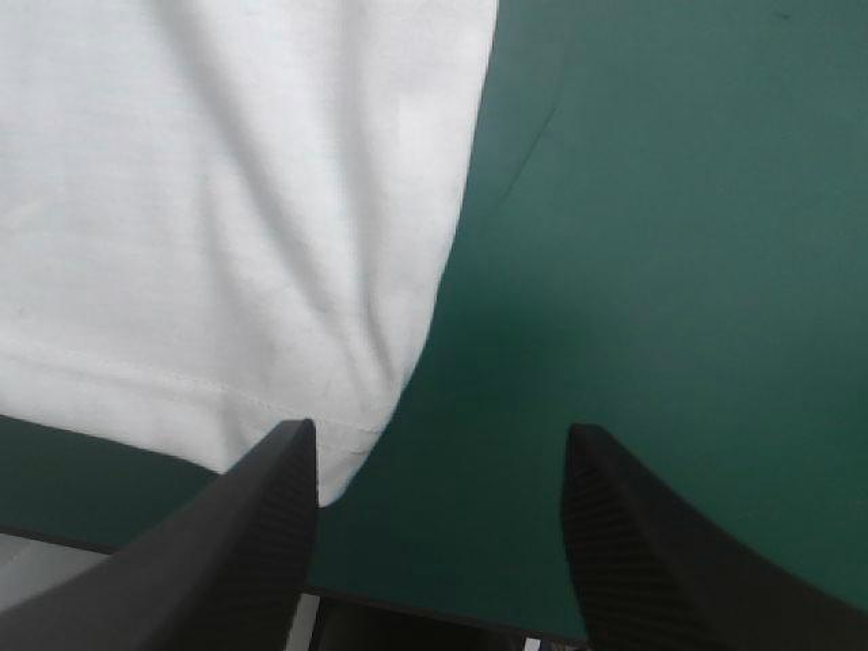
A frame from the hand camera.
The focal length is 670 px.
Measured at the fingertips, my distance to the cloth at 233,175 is 9.5 cm.
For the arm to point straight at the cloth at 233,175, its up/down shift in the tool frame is 4.1 cm up.
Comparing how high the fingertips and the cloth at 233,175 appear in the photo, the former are lower.
